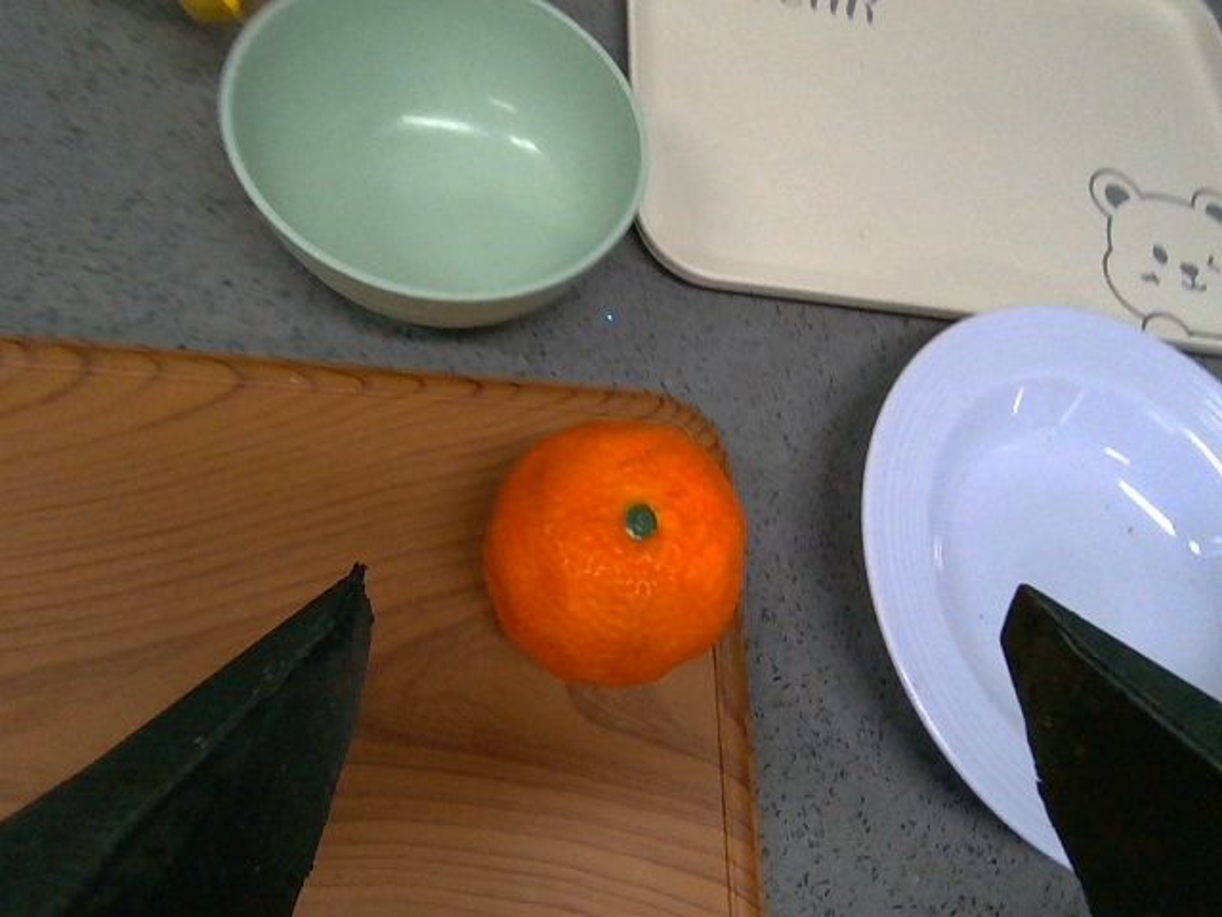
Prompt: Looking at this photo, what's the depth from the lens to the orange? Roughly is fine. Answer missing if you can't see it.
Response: Approximately 18cm.

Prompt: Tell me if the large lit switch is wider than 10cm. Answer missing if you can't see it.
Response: missing

